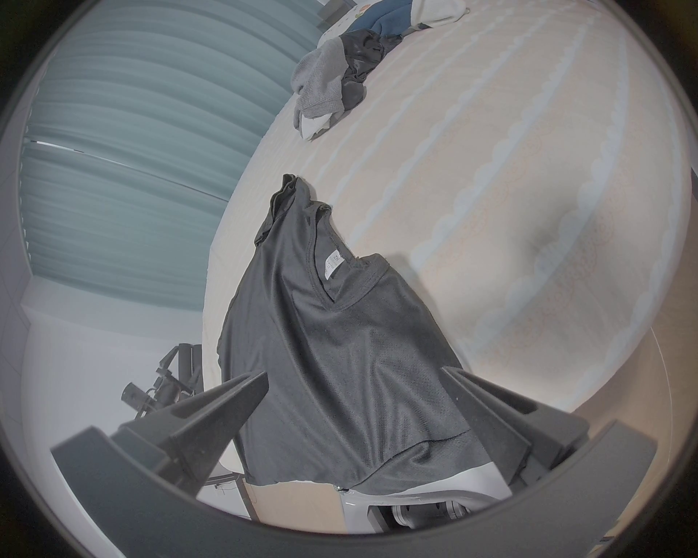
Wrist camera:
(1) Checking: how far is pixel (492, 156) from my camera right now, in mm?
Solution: About 114 mm
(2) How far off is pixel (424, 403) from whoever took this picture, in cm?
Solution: About 12 cm
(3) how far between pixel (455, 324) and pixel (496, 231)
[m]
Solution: About 0.07 m
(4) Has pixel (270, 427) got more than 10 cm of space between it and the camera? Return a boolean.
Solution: True
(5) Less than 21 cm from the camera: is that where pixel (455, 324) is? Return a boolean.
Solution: True
